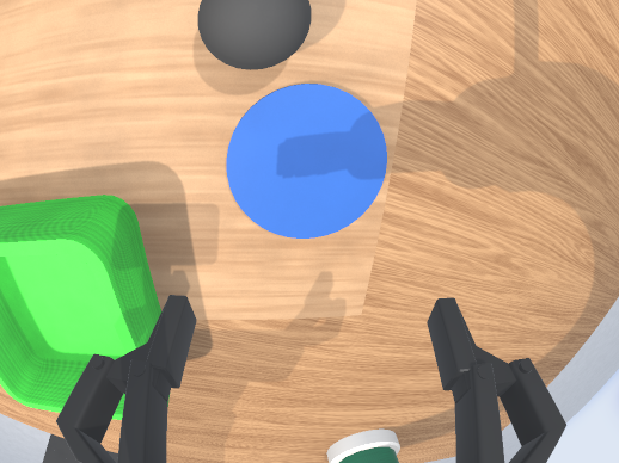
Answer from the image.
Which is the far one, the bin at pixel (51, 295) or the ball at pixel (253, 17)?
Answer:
The bin
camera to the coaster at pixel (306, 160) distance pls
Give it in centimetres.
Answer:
17.2 centimetres
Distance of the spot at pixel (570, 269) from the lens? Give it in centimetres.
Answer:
26.5 centimetres
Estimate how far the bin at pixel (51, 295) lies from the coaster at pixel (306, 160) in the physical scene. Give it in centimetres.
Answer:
20.0 centimetres
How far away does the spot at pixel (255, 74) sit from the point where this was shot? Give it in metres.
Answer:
0.150 metres
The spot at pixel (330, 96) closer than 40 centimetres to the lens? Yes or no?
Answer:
Yes
